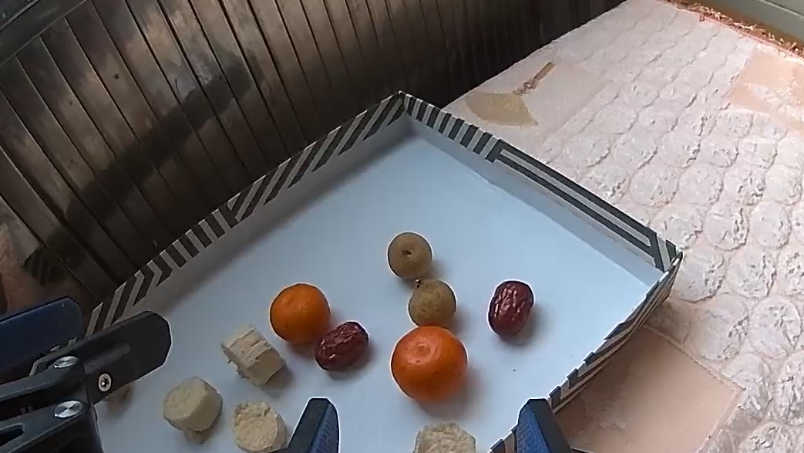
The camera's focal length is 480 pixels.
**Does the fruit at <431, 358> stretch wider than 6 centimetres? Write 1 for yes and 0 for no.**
0

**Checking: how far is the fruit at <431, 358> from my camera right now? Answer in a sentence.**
Relative to the camera, the fruit at <431, 358> sits at a depth of 20.2 centimetres.

